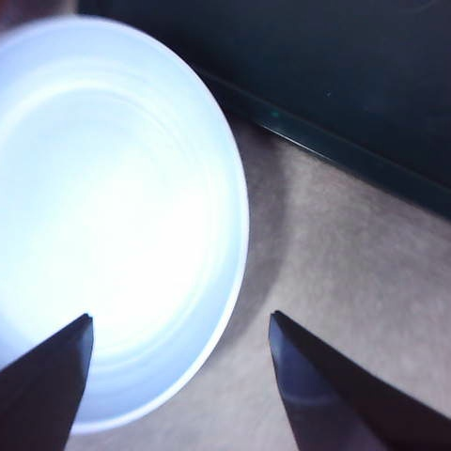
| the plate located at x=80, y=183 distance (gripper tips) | 13.0 cm |
